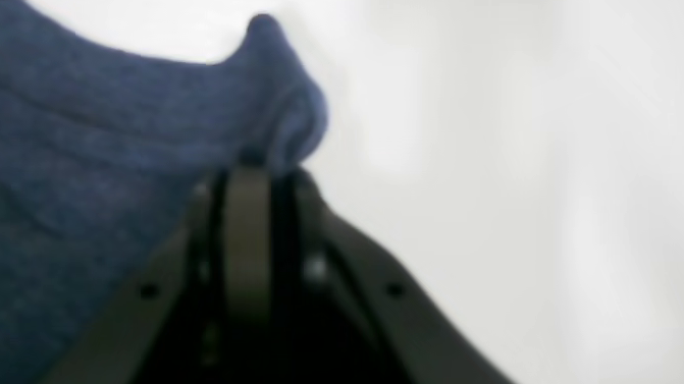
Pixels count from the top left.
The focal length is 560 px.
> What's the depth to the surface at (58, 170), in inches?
5.0 in
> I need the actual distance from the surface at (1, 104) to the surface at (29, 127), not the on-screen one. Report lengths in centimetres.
1.0 cm
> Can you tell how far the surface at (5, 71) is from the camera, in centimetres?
13.2 cm
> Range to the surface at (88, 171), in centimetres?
12.7 cm
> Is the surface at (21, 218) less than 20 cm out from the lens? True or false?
True
